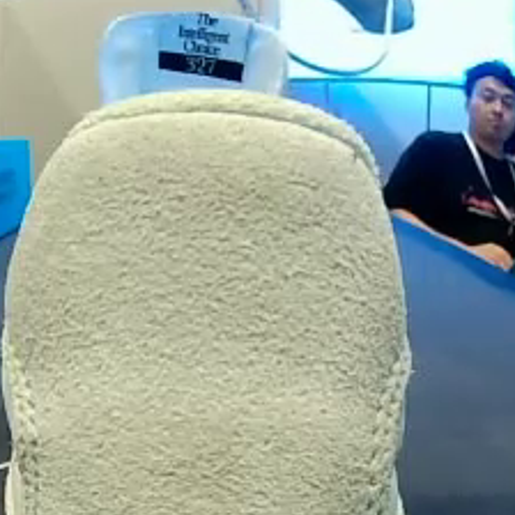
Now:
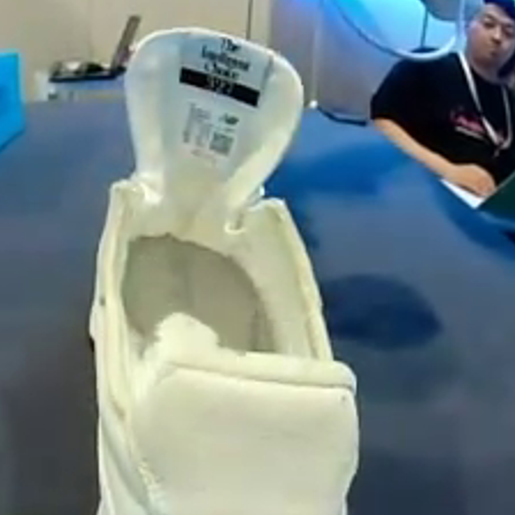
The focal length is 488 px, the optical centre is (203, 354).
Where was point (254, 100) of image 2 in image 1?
[238, 74]
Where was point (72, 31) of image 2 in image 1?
hidden
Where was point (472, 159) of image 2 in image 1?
[488, 239]
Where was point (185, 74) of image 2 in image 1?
[163, 58]
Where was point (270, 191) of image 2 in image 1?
hidden
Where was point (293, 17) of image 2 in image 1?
hidden
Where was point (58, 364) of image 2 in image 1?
hidden
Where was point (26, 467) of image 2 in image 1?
out of view
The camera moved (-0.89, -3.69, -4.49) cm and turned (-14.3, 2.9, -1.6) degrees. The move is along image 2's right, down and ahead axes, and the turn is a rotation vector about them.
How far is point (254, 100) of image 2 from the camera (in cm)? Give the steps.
In image 1: (238, 74)
Lens distortion: too large to triangulate
Depth: about 17.9 cm
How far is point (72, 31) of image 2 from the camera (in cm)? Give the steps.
In image 1: hidden, so can't triangulate
Depth: about 200.3 cm
